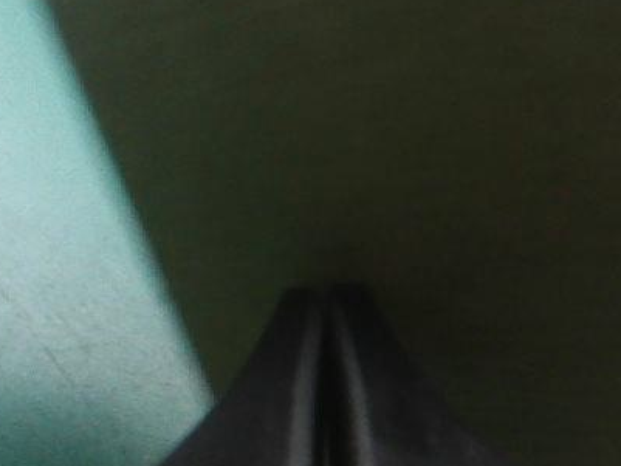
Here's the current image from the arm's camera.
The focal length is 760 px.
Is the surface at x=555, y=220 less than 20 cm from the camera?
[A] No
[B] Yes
[B] Yes
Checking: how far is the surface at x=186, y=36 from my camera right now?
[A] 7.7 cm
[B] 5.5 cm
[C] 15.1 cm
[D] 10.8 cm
[D] 10.8 cm
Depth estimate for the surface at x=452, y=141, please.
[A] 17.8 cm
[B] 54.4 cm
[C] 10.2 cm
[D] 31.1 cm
[C] 10.2 cm
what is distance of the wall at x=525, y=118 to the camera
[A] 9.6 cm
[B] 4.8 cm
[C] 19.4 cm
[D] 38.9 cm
[A] 9.6 cm
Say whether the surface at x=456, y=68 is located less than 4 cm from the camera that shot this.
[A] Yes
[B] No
[B] No
